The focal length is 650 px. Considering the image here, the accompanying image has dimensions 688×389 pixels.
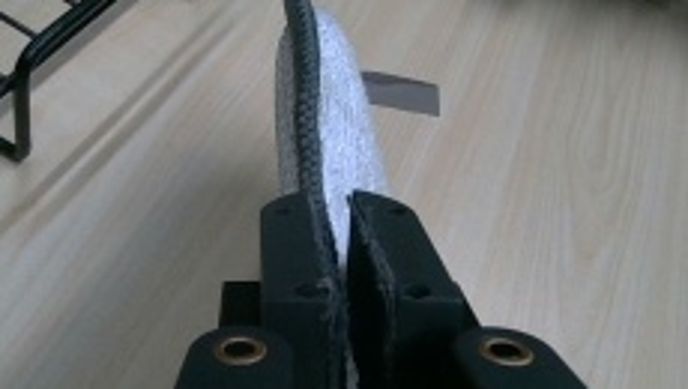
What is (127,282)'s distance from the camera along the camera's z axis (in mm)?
177

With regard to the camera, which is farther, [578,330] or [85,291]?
[578,330]

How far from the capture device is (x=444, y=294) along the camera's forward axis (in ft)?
0.264

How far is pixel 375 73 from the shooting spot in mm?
272

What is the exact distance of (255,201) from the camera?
211mm

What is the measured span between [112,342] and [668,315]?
0.203m

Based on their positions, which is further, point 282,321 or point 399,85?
point 399,85

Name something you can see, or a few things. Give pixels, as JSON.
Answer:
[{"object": "insole", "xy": [330, 133]}]

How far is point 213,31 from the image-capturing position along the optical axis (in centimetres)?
25.1

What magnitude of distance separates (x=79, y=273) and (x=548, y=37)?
264 mm

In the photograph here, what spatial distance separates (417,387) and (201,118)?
161 millimetres

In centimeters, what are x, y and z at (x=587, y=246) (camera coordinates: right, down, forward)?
(9.3, 2.0, 26.1)

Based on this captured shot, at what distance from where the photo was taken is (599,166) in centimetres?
29.4

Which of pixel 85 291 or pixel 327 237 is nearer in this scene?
pixel 327 237

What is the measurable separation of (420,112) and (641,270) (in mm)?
105

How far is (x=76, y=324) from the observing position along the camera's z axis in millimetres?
165

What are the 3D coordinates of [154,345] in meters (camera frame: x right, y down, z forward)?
(-0.052, 0.041, 0.170)

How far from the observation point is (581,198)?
10.86 inches
